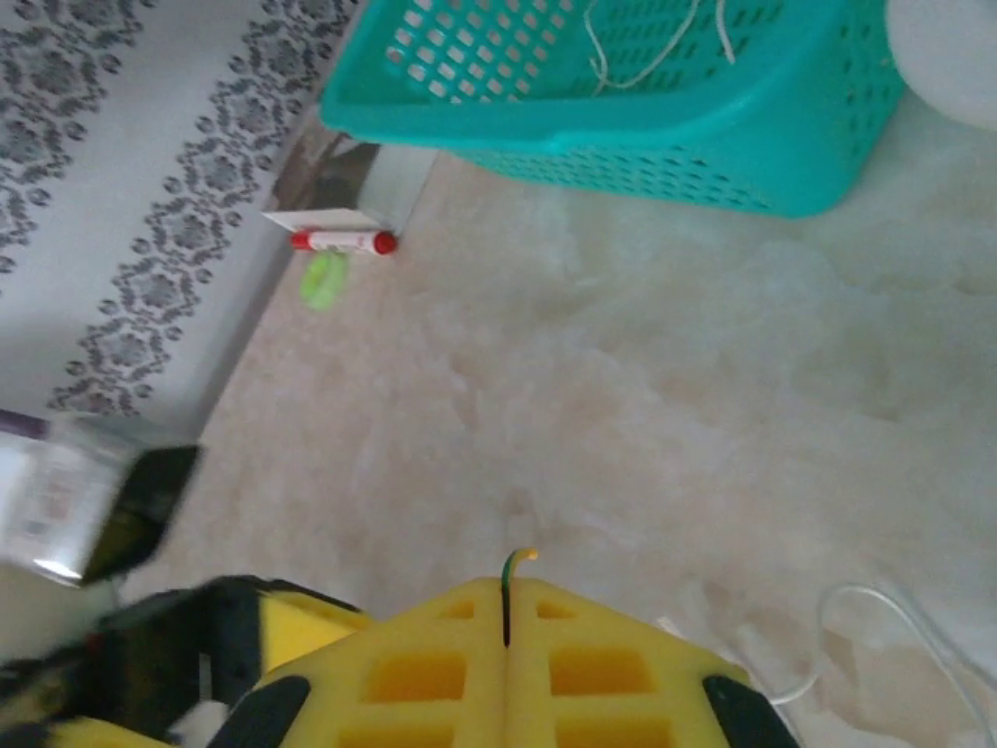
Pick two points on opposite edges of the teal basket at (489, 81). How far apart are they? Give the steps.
Real size ≈ 24.1 cm
Edges: (323, 108), (894, 108)
Size in the image = 894 - 323 = 571 px
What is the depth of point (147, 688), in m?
0.189
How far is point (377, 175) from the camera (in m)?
0.400
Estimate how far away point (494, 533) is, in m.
0.270
